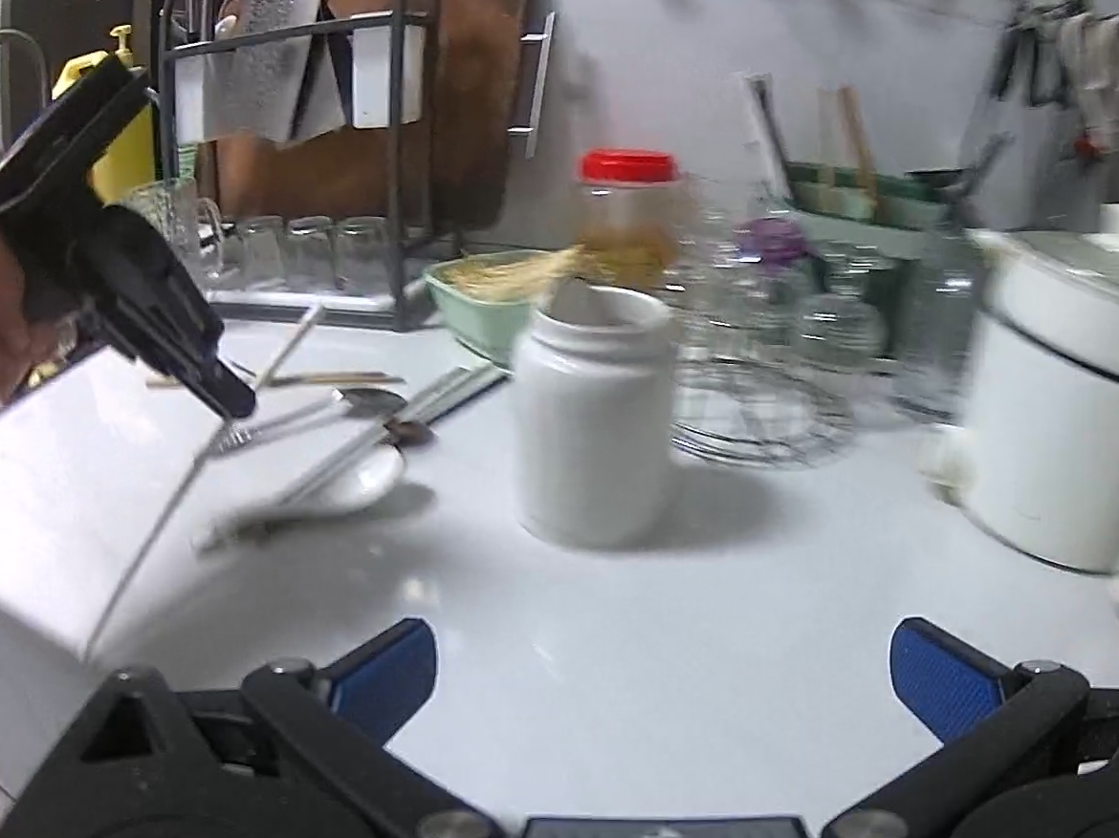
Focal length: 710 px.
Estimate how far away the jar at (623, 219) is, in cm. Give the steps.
Real size ≈ 9.1 cm
Edge pixels: (580, 217), (680, 222)
Apparent size = √((680 − 580)² + (222 − 217)²) = 100 px
Depth = focal length × real size / apparent size = 710 × 9.1 / 100 = 64.6 cm
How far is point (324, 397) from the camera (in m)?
0.494
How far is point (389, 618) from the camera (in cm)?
31.0
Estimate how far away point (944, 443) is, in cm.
42.5
